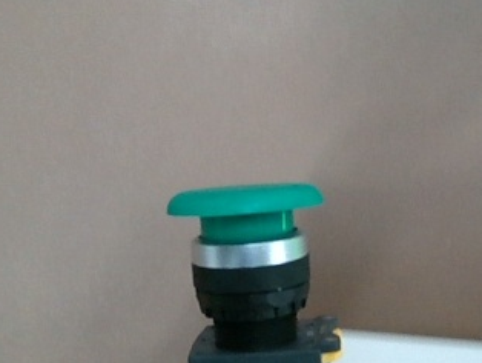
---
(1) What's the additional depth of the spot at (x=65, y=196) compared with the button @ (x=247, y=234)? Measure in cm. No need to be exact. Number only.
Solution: 17
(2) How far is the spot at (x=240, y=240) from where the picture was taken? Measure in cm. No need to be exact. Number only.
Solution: 14
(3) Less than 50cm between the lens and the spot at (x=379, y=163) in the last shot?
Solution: yes
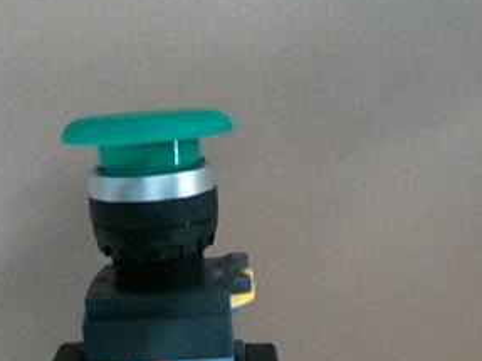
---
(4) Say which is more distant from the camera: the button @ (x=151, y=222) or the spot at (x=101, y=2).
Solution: spot at (x=101, y=2)
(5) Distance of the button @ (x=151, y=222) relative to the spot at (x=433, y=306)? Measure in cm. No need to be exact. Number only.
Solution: 19
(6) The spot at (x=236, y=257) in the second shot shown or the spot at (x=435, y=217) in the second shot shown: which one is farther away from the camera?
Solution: spot at (x=435, y=217) in the second shot shown
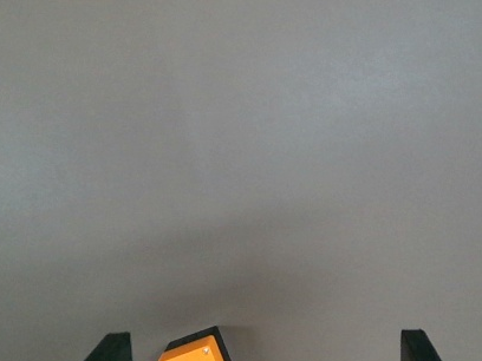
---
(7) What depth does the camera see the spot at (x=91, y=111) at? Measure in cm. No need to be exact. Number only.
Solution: 62
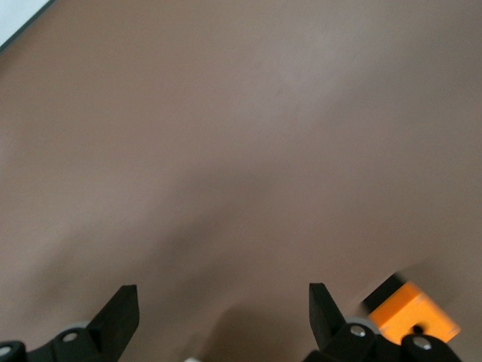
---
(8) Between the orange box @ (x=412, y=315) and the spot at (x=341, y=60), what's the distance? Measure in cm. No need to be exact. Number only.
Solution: 35
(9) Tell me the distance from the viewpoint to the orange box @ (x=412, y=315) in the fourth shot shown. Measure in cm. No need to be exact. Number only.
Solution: 38
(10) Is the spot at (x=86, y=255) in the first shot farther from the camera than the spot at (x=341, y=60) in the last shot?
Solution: no
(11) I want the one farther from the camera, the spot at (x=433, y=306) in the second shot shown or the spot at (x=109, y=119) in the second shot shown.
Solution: spot at (x=433, y=306) in the second shot shown
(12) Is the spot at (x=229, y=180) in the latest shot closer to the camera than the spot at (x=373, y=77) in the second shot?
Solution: no
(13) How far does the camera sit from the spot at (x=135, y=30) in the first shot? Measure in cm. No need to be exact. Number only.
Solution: 30
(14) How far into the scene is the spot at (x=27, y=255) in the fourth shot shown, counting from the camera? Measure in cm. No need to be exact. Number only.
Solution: 44
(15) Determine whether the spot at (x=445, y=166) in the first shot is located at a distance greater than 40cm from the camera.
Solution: no
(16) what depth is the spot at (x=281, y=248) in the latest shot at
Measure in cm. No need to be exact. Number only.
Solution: 43
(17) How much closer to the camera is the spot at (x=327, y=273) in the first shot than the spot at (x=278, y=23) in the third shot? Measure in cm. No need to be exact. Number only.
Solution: 26
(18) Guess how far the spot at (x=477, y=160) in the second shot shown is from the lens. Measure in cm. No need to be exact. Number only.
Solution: 27
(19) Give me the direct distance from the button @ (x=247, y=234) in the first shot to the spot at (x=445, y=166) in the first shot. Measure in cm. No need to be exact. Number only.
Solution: 20
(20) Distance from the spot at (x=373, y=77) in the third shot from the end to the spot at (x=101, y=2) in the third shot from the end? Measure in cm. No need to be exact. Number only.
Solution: 11
